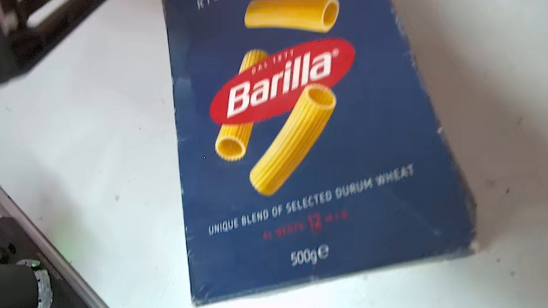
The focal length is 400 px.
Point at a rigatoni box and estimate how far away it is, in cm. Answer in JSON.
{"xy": [321, 179], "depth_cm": 19.4}
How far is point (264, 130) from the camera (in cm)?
21.7
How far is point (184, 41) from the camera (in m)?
0.269
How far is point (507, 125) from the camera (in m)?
0.220
